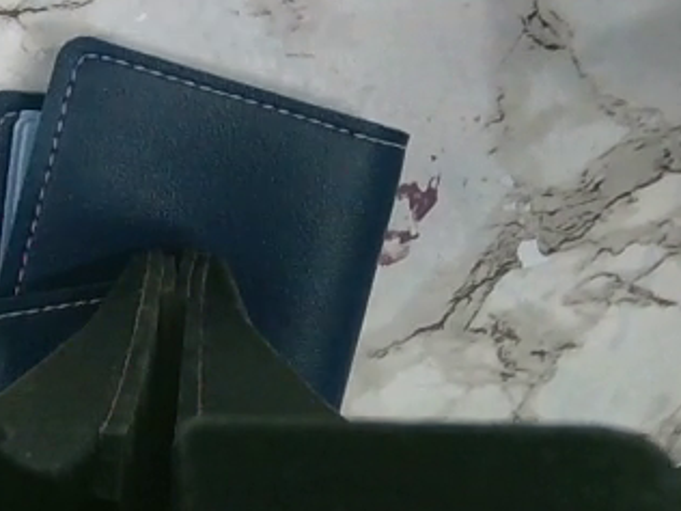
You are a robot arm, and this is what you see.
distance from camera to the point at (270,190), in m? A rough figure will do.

Along the camera's viewing axis, the point at (270,190) is 0.15 m out.

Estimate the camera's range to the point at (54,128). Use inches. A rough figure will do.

The range from the camera to the point at (54,128) is 5 in.

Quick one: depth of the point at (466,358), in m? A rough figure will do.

Relative to the camera, the point at (466,358) sits at a depth of 0.19 m.

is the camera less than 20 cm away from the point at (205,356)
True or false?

true

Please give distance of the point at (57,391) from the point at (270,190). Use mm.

The distance separating the point at (57,391) and the point at (270,190) is roughly 73 mm.

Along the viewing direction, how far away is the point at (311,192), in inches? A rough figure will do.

The depth of the point at (311,192) is 6 in.

